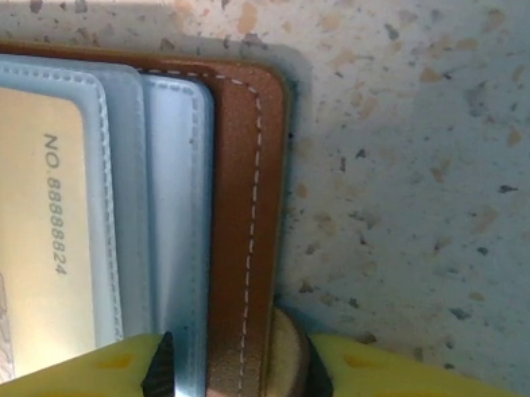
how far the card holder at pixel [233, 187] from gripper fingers 33 mm
